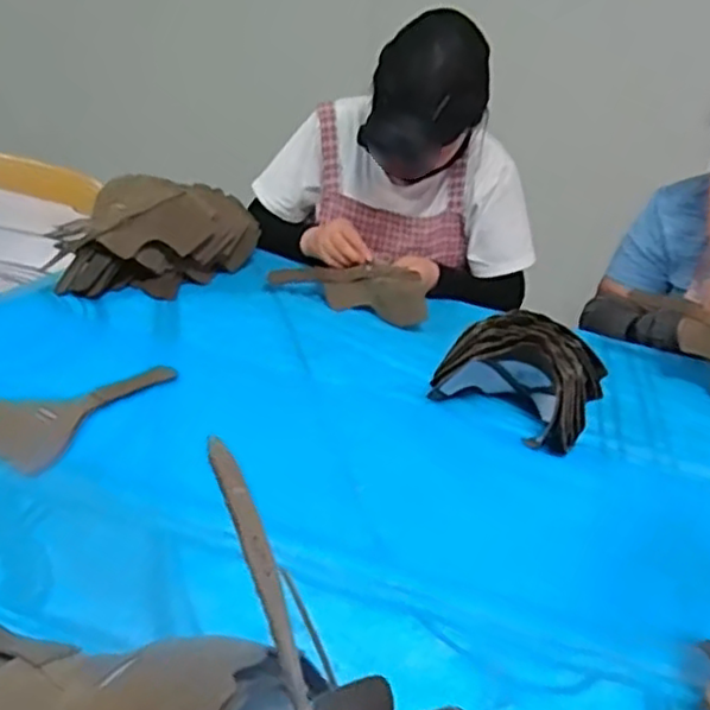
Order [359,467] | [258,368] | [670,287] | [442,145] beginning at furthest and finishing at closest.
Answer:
[670,287]
[442,145]
[258,368]
[359,467]

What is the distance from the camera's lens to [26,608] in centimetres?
48.4

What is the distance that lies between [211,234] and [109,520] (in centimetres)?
54.0

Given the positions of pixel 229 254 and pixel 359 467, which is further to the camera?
pixel 229 254

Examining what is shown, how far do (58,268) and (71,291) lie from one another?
0.034 m

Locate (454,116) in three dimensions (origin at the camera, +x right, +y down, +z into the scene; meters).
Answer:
(0.133, -0.320, 1.057)

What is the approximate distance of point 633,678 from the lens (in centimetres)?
51.5

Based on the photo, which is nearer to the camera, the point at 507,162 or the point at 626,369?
the point at 626,369

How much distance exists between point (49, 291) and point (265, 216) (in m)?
0.464

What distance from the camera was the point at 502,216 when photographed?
1.235 metres

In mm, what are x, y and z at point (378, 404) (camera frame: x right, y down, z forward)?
(24, 51, 808)

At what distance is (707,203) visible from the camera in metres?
1.185

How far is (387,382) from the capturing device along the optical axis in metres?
0.859

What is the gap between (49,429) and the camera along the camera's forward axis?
0.664m

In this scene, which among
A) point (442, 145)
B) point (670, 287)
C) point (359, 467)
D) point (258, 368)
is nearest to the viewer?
point (359, 467)

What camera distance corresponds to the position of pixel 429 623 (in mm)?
524

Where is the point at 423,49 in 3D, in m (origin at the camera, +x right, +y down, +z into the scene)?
(0.091, -0.408, 1.048)

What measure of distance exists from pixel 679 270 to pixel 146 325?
0.798 metres

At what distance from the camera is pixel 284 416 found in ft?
2.468

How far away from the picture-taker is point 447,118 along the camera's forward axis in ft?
3.461

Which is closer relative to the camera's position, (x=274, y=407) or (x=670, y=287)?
(x=274, y=407)

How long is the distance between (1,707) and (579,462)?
54.9 centimetres

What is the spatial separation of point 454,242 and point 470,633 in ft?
2.680
